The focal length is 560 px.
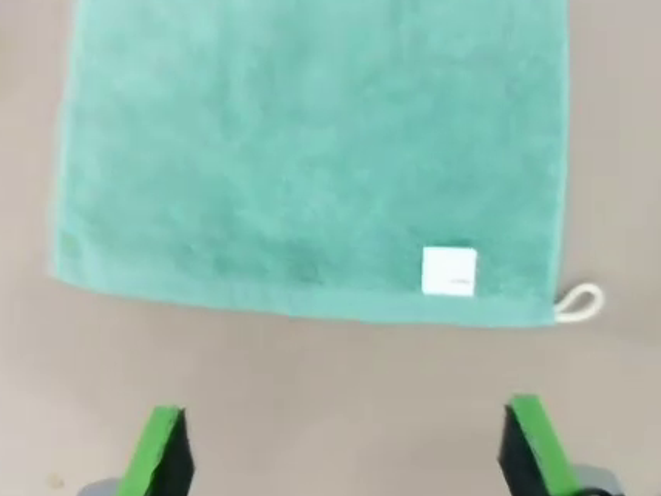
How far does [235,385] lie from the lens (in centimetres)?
36.1

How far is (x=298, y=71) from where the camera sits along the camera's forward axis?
33.7cm

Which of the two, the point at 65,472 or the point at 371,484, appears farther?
the point at 65,472

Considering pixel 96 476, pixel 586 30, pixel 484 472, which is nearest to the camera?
pixel 586 30

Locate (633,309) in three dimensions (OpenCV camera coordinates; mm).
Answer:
(198, 40, 327)

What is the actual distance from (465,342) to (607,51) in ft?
0.689

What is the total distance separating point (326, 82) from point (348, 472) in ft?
0.835

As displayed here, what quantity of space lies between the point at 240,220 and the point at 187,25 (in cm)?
13.5

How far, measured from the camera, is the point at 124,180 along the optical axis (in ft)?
1.168

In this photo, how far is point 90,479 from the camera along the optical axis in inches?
15.11

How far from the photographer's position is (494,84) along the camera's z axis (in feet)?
1.067

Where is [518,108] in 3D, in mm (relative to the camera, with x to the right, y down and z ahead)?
(115, -86, 325)

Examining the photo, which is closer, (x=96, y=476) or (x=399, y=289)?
(x=399, y=289)

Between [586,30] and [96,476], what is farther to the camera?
[96,476]

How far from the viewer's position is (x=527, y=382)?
1.115ft

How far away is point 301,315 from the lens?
1.153ft

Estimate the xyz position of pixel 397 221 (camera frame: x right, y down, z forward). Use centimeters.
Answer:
(4.1, -1.6, 33.8)

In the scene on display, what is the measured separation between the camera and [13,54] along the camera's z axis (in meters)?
0.361

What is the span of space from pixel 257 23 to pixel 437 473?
0.318m

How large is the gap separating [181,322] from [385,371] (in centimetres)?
13.7

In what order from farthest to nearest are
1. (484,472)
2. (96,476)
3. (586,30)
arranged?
(96,476)
(484,472)
(586,30)

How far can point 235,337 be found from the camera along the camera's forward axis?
1.175 feet

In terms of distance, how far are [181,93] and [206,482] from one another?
269 millimetres
